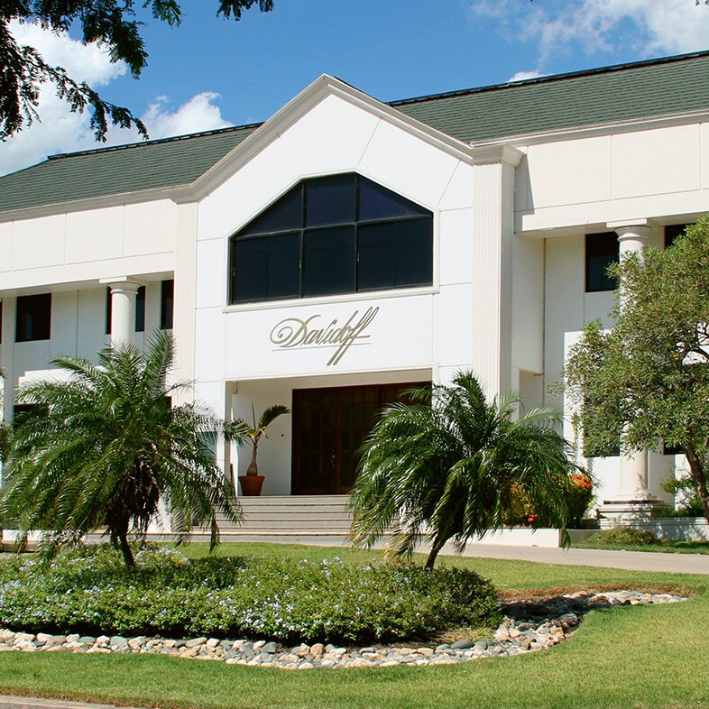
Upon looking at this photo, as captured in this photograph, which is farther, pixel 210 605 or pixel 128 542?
pixel 128 542

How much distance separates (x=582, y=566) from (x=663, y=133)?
11150 millimetres

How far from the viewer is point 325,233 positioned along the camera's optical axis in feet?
91.6

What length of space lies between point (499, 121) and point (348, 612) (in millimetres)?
19200

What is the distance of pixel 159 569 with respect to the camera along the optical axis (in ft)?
47.7

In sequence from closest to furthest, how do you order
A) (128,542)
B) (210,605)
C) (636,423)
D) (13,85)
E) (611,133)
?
(13,85), (210,605), (128,542), (636,423), (611,133)

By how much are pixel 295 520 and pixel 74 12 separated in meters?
20.6

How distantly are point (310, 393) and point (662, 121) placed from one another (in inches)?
419

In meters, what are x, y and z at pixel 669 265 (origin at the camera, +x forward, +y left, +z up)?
(21.39, -5.57, 1.57)

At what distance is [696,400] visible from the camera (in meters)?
20.4

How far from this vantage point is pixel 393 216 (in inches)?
1068

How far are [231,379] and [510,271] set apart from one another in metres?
7.16

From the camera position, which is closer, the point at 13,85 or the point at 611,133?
the point at 13,85

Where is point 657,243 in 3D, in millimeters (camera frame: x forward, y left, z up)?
(26029, -6506, 2395)

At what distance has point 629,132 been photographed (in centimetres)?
2540

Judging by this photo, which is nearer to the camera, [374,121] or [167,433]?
[167,433]

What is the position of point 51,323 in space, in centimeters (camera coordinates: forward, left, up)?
(3408, 845, 87)

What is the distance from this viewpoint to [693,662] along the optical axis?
10.8 m

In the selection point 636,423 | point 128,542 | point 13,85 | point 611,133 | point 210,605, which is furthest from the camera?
point 611,133

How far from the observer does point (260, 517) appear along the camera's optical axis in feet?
88.0

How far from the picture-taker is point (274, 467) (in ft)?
98.5

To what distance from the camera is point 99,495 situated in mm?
13865

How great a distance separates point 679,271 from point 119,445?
37.1 ft
